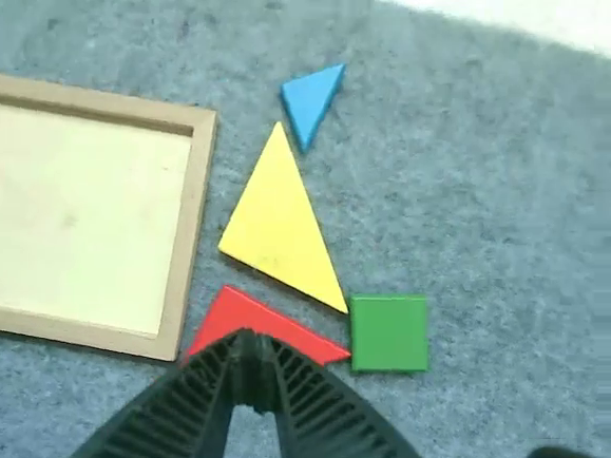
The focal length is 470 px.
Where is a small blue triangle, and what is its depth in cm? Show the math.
Location: (311, 97)
Edge pixels: (280, 87), (327, 110)
Span in the image = √((327 − 280)² + (110 − 87)²) = 52 px
Real span ≈ 2.5 cm
Depth = focal length × real span ÷ span in the image = 470 × 2.5 ÷ 52 = 22.6 cm
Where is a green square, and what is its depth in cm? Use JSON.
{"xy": [388, 332], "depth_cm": 21.6}
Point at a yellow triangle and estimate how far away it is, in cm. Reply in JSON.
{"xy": [279, 227], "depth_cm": 21.9}
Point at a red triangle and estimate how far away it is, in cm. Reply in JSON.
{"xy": [242, 318], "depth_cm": 21.8}
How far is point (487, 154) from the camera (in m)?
0.23
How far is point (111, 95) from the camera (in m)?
0.22
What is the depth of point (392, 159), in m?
0.23
